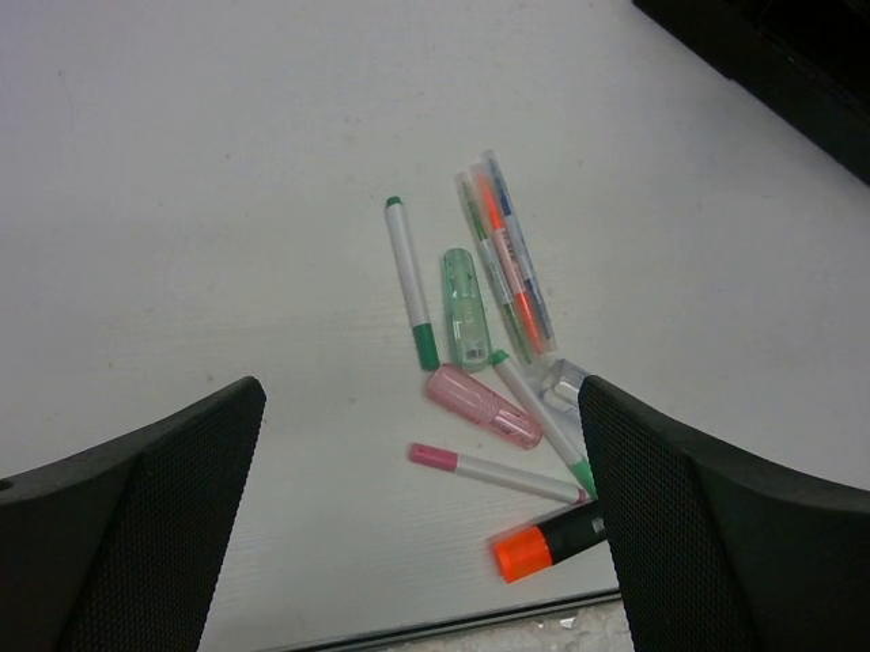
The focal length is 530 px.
- If the gripper closed right now aiming at the shiny cube located at column 564, row 387, on which side of the gripper, from the camera's view, would the shiny cube located at column 564, row 387 be left behind, right or left?
= right
- If the gripper's shell got scuffed by the orange-ended black highlighter located at column 551, row 544, which side, left or right in the camera's view, would the scuff least likely be on?
= left
- After mirroring the image left-to-right, on which side of the gripper, left or right, would the orange-ended black highlighter located at column 551, row 544 sit?
= left
